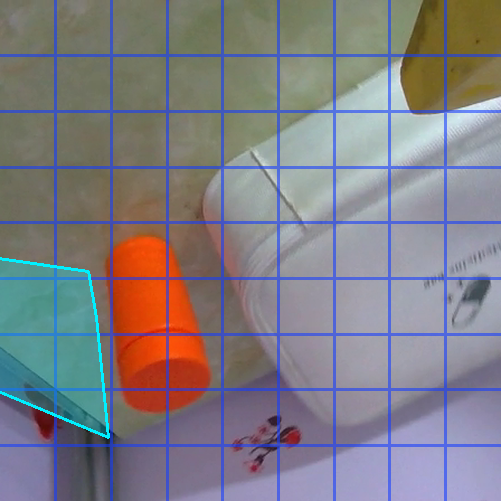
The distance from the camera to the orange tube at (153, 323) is two hundred forty-four millimetres.
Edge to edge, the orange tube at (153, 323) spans forty-nine millimetres.
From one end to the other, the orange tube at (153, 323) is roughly one hundred eighteen millimetres.
